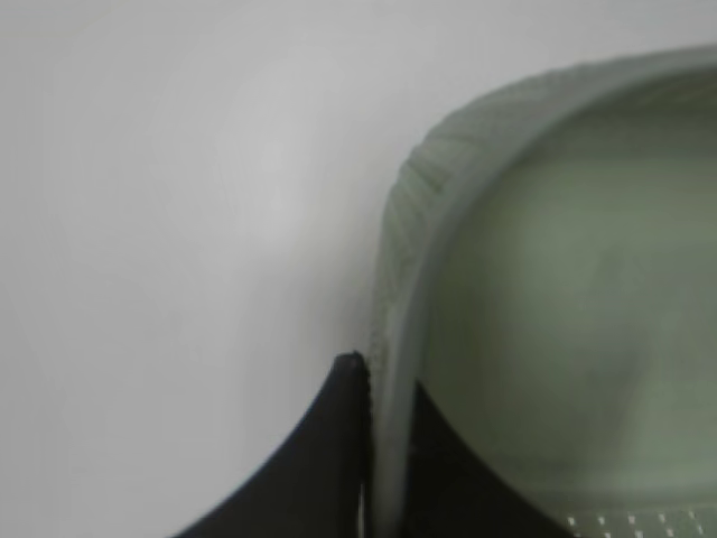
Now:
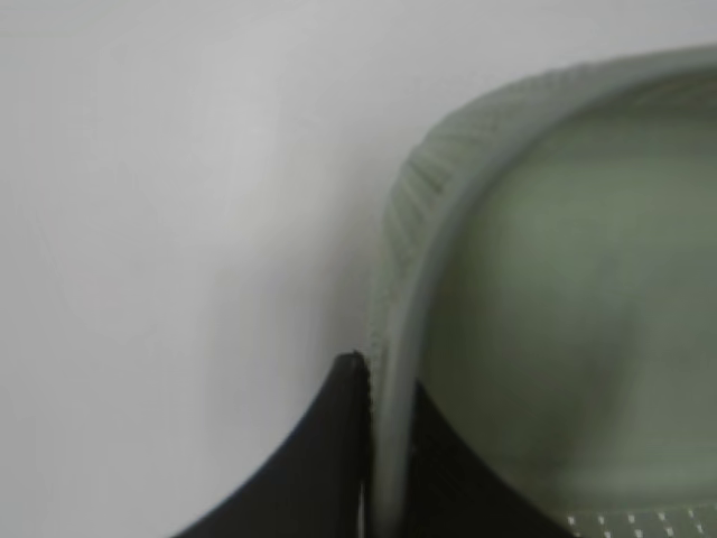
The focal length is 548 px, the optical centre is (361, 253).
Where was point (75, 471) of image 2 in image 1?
[127, 502]
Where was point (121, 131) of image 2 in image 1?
[176, 212]
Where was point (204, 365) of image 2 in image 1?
[240, 409]
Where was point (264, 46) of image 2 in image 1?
[295, 142]
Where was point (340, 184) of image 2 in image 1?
[356, 253]
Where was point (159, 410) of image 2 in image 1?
[201, 448]
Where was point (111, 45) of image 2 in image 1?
[170, 143]
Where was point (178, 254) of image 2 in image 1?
[220, 313]
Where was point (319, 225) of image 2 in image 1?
[339, 288]
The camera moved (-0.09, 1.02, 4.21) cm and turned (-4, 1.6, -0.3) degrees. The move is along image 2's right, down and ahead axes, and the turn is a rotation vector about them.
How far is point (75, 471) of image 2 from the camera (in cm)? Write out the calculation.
Same point in image 1: (127, 502)
Lens distortion: small
Corrected for the turn = (127, 502) rotated by (4, -1.6, 0.3) degrees = (115, 459)
Parallax in x = 115 - 75 = 40 px
Pixels from centre = 115 - 361 = -246 px
Depth = (focal length * move right - pixels from centre * move ahead) / parallax = (548 * (-0.09) - (-246) * 4.21) / 40 = (-49.32 - (-1035.66)) / 40 = 986.34 / 40 = 24.7 cm
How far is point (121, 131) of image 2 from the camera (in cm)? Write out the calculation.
Same point in image 1: (176, 212)
Lens distortion: small
Corrected for the turn = (176, 212) rotated by (4, -1.6, 0.3) degrees = (158, 172)
Parallax in y = 172 - 131 = 41 px
Pixels from centre = 172 - 253 = -81 px
Depth = (focal length * move down - pixels from centre * move ahead) / parallax = (548 * 1.02 - (-81) * 4.21) / 41 = (558.96 - (-341.01)) / 41 = 899.97 / 41 = 22.0 cm
